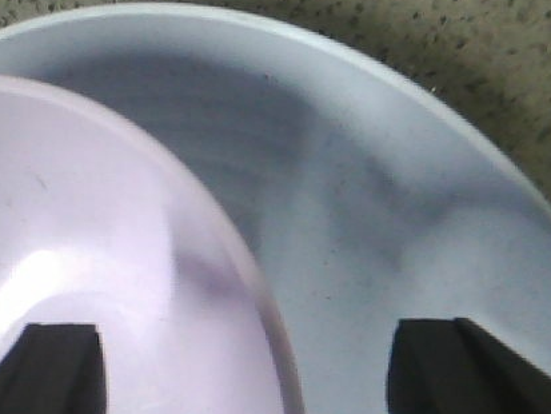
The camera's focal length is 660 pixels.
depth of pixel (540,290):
14.0 cm
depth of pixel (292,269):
16.5 cm
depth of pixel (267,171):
16.5 cm
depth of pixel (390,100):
14.3 cm
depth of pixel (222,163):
16.7 cm
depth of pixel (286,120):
15.7 cm
